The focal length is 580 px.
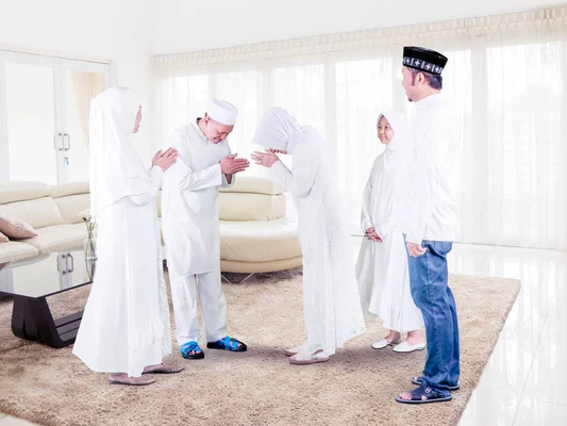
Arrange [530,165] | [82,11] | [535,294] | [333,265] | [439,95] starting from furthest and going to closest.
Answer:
1. [82,11]
2. [530,165]
3. [535,294]
4. [333,265]
5. [439,95]

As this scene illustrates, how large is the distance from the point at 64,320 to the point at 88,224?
82 cm

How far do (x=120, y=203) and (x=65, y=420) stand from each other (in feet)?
3.14

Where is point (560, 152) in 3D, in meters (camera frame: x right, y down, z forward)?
(2.80, -0.61, 5.91)

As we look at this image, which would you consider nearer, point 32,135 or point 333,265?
point 333,265

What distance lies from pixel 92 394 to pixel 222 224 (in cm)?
279

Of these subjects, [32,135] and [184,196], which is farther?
[32,135]

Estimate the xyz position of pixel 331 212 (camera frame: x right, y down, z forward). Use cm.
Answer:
(25, 0, 299)

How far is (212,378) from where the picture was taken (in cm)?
285

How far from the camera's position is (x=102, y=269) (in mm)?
2678

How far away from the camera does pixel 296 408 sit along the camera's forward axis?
8.20 ft

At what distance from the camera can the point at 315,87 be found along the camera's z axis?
7251 mm

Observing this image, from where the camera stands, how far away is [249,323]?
3777 mm

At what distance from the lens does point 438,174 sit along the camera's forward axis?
7.85 feet

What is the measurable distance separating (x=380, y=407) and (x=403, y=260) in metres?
0.92

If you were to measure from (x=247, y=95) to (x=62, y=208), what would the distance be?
3.00m

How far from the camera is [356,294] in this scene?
3.03 metres

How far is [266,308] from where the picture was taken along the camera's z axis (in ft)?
13.5

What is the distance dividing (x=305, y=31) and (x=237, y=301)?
4.13 meters

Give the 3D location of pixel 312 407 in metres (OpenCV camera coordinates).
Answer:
(0.12, 0.84, 2.51)

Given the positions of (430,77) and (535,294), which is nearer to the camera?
(430,77)

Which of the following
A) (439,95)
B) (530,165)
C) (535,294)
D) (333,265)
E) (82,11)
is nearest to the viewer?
(439,95)

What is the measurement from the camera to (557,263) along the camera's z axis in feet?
17.8
